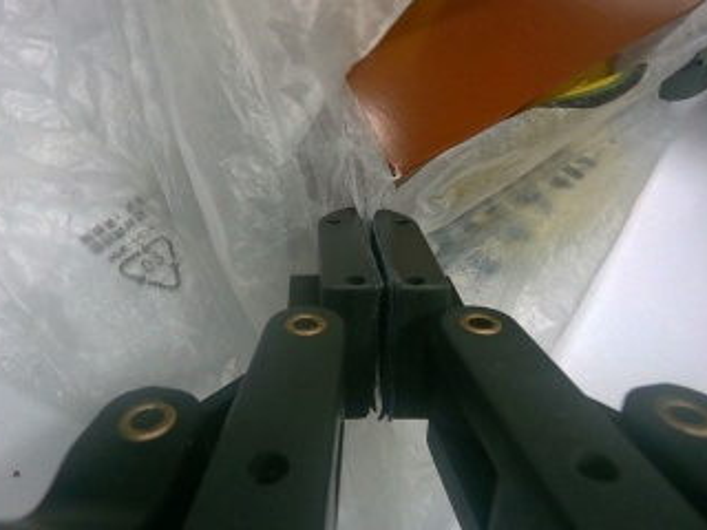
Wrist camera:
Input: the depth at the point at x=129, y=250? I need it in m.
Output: Approximately 0.131 m.
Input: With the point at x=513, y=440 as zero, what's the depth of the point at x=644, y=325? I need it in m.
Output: 0.131 m more distance.
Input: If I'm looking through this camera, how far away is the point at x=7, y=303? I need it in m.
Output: The camera is 0.115 m from the point at x=7, y=303.
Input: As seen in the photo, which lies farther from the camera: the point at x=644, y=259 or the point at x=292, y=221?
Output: The point at x=644, y=259 is the farther one.
